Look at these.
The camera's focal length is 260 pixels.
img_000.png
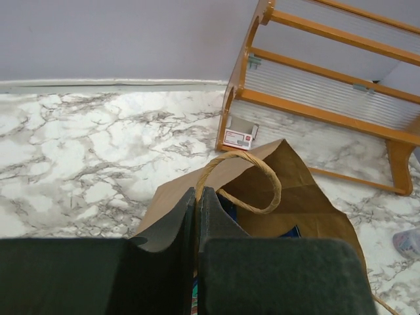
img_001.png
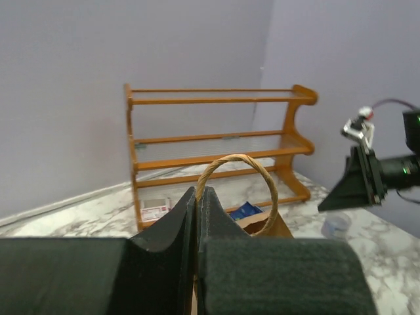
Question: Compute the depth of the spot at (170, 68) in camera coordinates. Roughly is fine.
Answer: 72cm.

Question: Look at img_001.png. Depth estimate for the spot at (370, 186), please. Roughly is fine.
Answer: 40cm.

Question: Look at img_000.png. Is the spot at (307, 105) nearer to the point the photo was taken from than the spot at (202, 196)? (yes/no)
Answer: No.

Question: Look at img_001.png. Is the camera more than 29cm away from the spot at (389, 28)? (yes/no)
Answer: Yes.

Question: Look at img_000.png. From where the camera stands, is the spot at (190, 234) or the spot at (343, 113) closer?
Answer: The spot at (190, 234).

